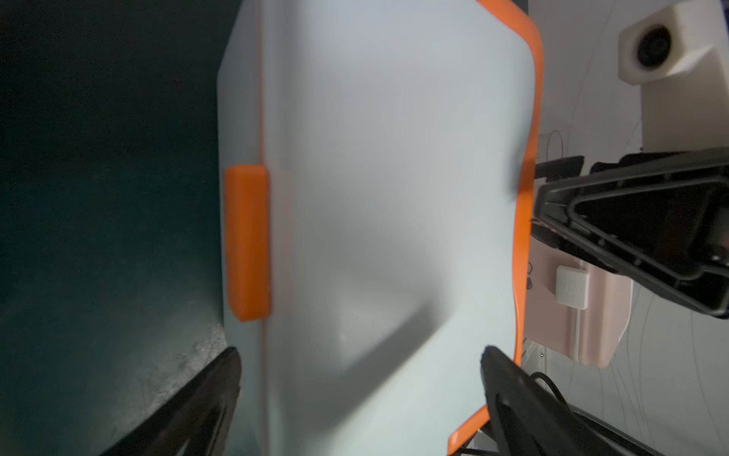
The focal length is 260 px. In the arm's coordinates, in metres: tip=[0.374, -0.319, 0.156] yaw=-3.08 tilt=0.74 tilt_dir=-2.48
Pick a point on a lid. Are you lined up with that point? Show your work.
Lid: pixel (395, 197)
Going straight down, the gripper lands at: (257, 276)
Offset right in the image ≈ 0.009 m
Offset up in the image ≈ 0.059 m
Image right, in the arm's axes = (cos(yaw), sin(yaw)) = (cos(-3.08), sin(-3.08)) = (-0.998, -0.062)
Image up, in the arm's axes = (-sin(yaw), cos(yaw)) = (0.062, -0.998)
Move = offset right · image right + offset up · image up = 0.009 · (-0.998, -0.062) + 0.059 · (0.062, -0.998) = (-0.005, -0.059) m
Goal = tip + move = (0.374, -0.319) + (-0.005, -0.059) = (0.369, -0.378) m
Length of the move = √((-0.005)² + (-0.059)²) = 0.059 m
Lined up (within 0.02 m)? 0.059 ≥ 0.02, so no
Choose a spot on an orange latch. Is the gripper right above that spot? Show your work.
Orange latch: pixel (246, 240)
Going straight down, the gripper lands at: (257, 276)
Offset right in the image ≈ -0.035 m
Offset up in the image ≈ 0.046 m
Image right, in the arm's axes = (cos(yaw), sin(yaw)) = (cos(-3.08), sin(-3.08)) = (-0.998, -0.062)
Image up, in the arm's axes = (-sin(yaw), cos(yaw)) = (0.062, -0.998)
Move = offset right · image right + offset up · image up = -0.035 · (-0.998, -0.062) + 0.046 · (0.062, -0.998) = (0.038, -0.044) m
Goal = tip + move = (0.374, -0.319) + (0.038, -0.044) = (0.412, -0.363) m
Length of the move = √(0.038² + (-0.044)²) = 0.058 m
Lined up (within 0.02 m)? 0.058 ≥ 0.02, so no
